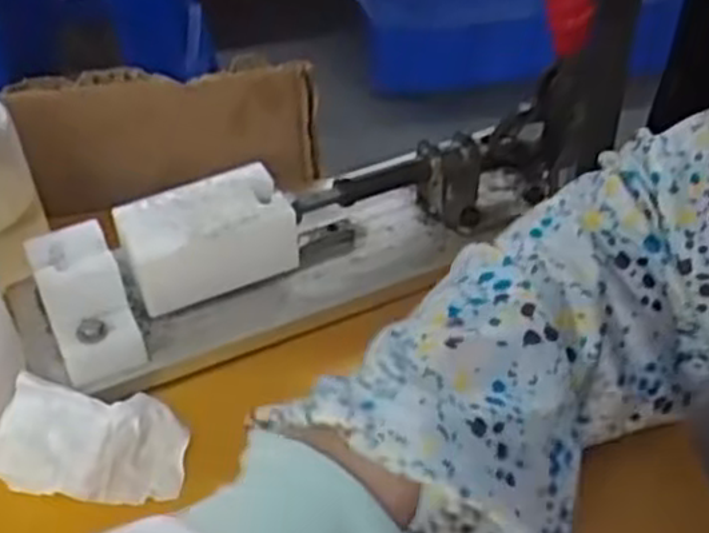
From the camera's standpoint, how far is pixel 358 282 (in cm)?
43.2

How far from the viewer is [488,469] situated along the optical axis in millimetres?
294

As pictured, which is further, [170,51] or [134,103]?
[170,51]

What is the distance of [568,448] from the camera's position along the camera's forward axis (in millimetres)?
320

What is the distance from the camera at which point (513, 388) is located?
1.034 ft

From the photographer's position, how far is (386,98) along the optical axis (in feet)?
5.422

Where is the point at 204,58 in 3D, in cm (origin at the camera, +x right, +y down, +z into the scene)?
(-27.3, -37.8, 175.3)

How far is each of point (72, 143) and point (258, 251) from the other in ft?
0.439

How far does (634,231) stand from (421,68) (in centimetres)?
132.2

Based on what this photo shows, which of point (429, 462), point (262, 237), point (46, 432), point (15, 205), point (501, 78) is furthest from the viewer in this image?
point (501, 78)

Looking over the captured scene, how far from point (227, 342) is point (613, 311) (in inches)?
6.34

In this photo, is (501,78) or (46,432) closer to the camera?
(46,432)

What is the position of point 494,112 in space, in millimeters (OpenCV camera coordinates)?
(240, -264, 1688)

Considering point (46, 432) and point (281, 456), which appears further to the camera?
point (46, 432)

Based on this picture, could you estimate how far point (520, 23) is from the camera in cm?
161.0

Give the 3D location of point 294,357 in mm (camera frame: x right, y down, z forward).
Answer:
(-27, 40, 427)

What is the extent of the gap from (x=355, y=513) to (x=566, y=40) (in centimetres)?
24.2

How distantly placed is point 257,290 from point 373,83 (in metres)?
1.248

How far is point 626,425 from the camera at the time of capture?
36.9cm

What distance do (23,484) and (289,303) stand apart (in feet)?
0.443

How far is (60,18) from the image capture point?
62.79 inches

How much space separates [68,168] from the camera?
0.486m

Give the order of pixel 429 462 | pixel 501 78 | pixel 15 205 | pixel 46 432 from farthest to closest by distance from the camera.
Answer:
pixel 501 78
pixel 15 205
pixel 46 432
pixel 429 462
